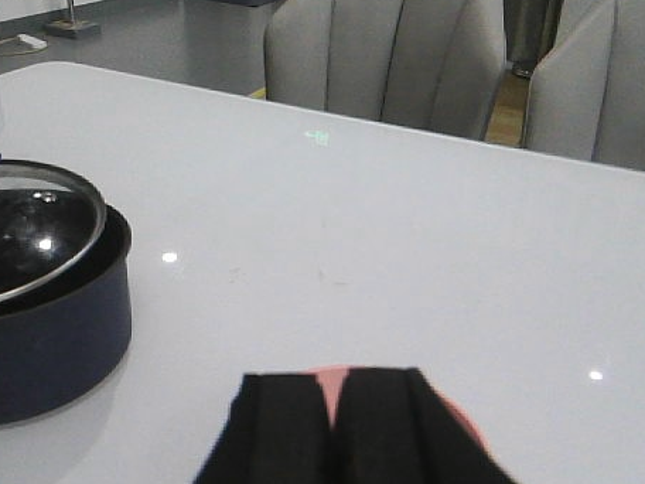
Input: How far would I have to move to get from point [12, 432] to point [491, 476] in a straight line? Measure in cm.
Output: I'd say 41.2 centimetres.
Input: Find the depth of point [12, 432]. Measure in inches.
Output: Looks like 16.6 inches.
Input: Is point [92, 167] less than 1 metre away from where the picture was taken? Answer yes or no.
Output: Yes.
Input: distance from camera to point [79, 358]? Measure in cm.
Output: Estimated at 43.1 centimetres.
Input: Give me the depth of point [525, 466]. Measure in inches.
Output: Estimated at 16.2 inches.
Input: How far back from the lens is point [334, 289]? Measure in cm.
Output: Looks like 56.8 centimetres.
